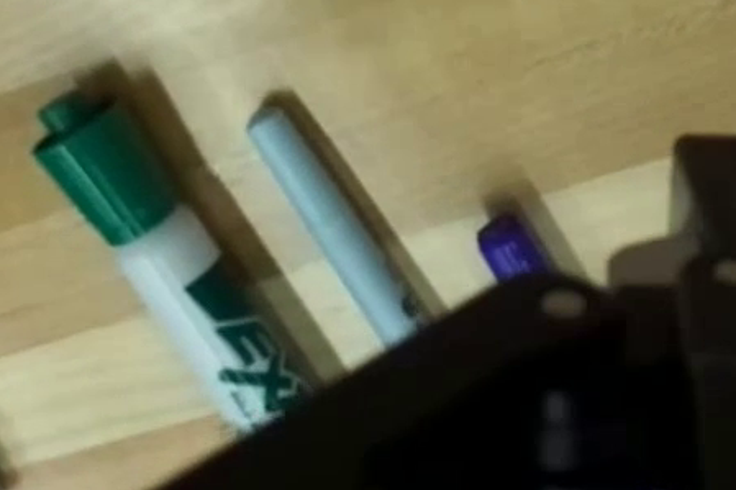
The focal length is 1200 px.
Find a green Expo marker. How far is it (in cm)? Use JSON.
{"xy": [95, 153], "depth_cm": 21.8}
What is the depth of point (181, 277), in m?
0.226
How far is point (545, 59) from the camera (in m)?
0.225
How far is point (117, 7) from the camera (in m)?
0.225
